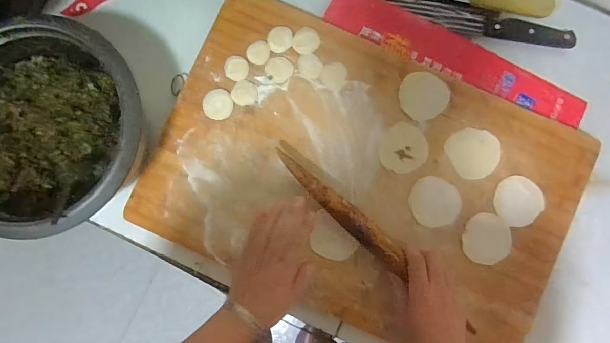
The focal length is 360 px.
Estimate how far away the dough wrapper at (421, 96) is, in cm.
50.3
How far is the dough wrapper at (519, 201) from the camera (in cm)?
49.3
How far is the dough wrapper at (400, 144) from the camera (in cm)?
50.4
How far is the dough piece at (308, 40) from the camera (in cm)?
51.0
